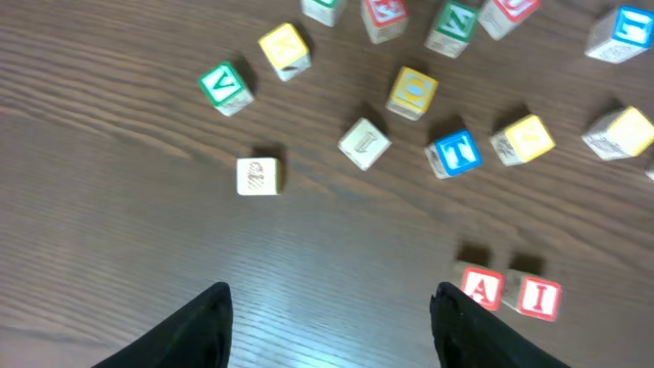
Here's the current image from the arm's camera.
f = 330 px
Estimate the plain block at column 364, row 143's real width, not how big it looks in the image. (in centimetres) about 3.3 cm
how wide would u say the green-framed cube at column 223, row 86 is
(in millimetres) about 32 mm
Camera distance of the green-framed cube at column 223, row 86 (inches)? about 10.8 in
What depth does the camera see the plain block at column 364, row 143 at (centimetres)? about 27.0 cm
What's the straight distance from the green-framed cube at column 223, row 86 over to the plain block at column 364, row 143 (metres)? about 0.126 m
